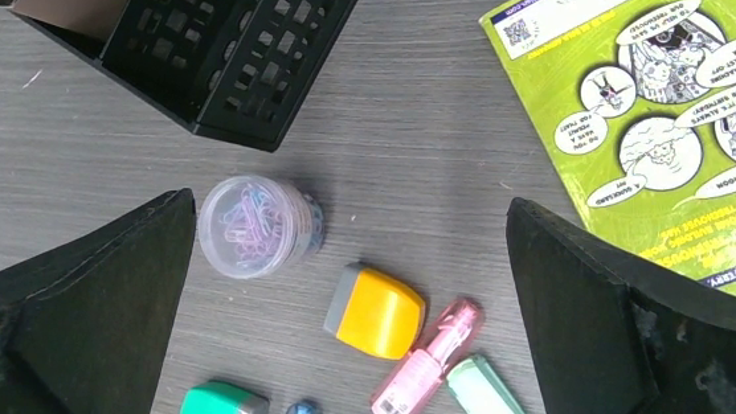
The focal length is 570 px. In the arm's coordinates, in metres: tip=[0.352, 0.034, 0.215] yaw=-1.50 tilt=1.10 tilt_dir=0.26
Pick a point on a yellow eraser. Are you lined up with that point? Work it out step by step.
Yellow eraser: at (376, 314)
Going straight down, the gripper lands at: (473, 231)
Error right in the picture ≈ -0.052 m
Error up in the picture ≈ -0.046 m
Picture right, in the arm's axes = (cos(yaw), sin(yaw)) = (cos(-1.50), sin(-1.50)) = (0.071, -0.997)
Picture up, in the arm's axes = (-sin(yaw), cos(yaw)) = (0.997, 0.071)
Move = error right · picture right + error up · picture up = -0.052 · (0.071, -0.997) + (-0.046) · (0.997, 0.071) = (-0.050, 0.049) m
Goal = tip + move = (0.352, 0.034) + (-0.050, 0.049) = (0.302, 0.083) m
Length of the move = √((-0.050)² + 0.049²) = 0.070 m
Lined up (within 0.02 m)? 0.070 ≥ 0.02, so no
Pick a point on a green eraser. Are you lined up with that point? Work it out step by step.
Green eraser: at (224, 412)
Going straight down, the gripper lands at: (473, 231)
Error right in the picture ≈ -0.154 m
Error up in the picture ≈ -0.110 m
Picture right, in the arm's axes = (cos(yaw), sin(yaw)) = (cos(-1.50), sin(-1.50)) = (0.071, -0.997)
Picture up, in the arm's axes = (-sin(yaw), cos(yaw)) = (0.997, 0.071)
Move = error right · picture right + error up · picture up = -0.154 · (0.071, -0.997) + (-0.110) · (0.997, 0.071) = (-0.121, 0.146) m
Goal = tip + move = (0.352, 0.034) + (-0.121, 0.146) = (0.231, 0.180) m
Length of the move = √((-0.121)² + 0.146²) = 0.190 m
Lined up (within 0.02 m)? 0.190 ≥ 0.02, so no
